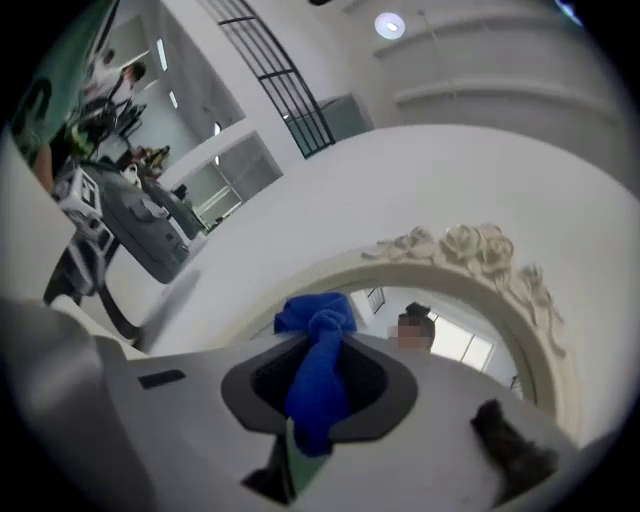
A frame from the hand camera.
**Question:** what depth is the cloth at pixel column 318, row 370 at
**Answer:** About 0.073 m.

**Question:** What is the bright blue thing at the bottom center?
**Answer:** It is a bunched-up piece of blue cloth.

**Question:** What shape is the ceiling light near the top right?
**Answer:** Round

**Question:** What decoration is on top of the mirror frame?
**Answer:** Carved cream roses

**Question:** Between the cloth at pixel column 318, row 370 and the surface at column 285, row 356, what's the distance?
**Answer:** About 0.020 m.

